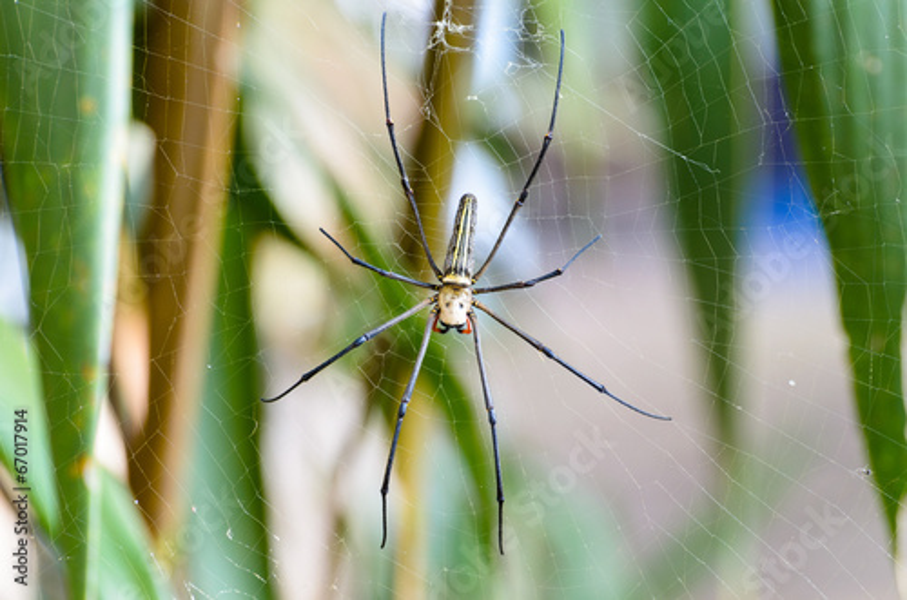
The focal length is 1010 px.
[request] What is the distance between the camera and the spider seen at column 458, row 296? Roughly is fine.
[reply] 265 millimeters, roughly.
[request] Give the 3D distance separating the spider seen at column 458, row 296 and the spot at column 51, row 164. Roughly is fine.
[reply] Approximately 107 millimeters.
[request] How far does the camera sit from the spot at column 51, row 164? Roughly is fine.
[reply] Looks like 201 millimeters.
[request] How far is the spot at column 461, row 292 beyond the spot at column 93, row 254 as seen from the camera? Roughly is fine.
[reply] About 66 millimeters further away.
